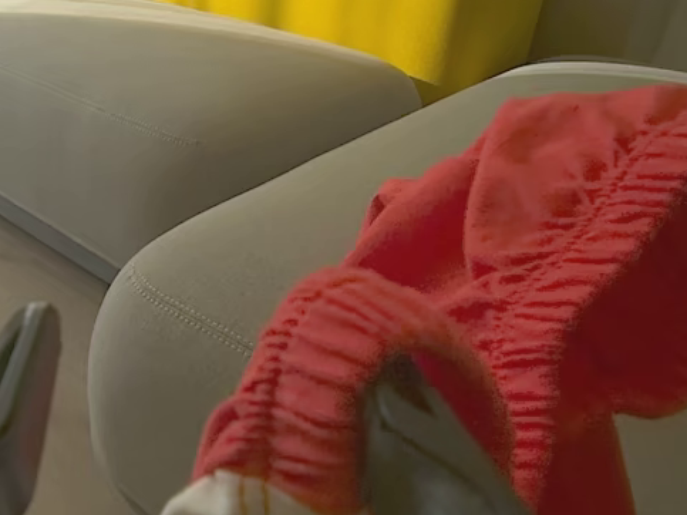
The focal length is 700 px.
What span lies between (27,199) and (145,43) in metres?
0.32

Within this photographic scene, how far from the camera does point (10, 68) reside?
105.9 centimetres

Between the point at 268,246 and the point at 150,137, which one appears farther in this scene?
the point at 150,137

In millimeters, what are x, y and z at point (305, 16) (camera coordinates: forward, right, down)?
(1341, -74, -463)

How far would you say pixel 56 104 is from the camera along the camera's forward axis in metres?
0.99

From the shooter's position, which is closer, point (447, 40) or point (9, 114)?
point (9, 114)

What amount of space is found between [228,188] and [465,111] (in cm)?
32.0

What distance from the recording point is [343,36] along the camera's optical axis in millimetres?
1305

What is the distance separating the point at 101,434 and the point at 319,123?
54.8cm

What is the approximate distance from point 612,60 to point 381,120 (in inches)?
19.99

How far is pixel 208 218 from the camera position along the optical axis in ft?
2.14

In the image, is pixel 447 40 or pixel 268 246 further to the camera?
pixel 447 40

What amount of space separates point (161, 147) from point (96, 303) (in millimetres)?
331

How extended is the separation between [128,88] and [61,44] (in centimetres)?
22.3

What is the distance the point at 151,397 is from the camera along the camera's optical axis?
58.1 centimetres

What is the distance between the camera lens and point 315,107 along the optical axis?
3.320 ft

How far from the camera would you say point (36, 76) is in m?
1.02

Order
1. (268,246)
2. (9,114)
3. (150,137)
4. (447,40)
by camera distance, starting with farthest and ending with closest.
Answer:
1. (447,40)
2. (9,114)
3. (150,137)
4. (268,246)

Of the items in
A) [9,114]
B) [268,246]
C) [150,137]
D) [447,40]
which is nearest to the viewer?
[268,246]

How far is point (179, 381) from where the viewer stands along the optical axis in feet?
1.83

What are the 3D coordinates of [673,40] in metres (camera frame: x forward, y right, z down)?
(1.499, 0.644, -0.431)

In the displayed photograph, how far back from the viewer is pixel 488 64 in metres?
1.27

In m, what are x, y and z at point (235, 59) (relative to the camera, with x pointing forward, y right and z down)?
(1.062, -0.166, -0.306)
